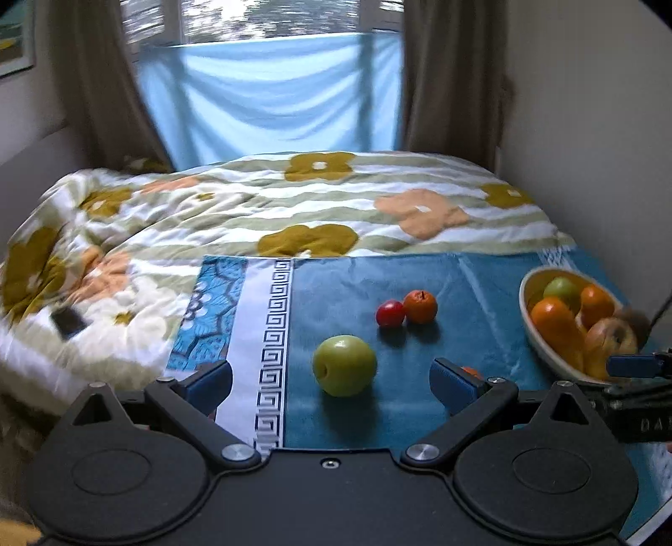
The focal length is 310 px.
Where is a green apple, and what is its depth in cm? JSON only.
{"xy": [344, 363], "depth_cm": 25.4}
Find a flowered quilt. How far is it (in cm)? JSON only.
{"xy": [115, 247], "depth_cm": 82.1}
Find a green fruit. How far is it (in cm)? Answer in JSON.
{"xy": [561, 287], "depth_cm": 30.5}
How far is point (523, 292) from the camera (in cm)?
32.5
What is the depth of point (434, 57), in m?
1.065
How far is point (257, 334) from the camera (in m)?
0.332
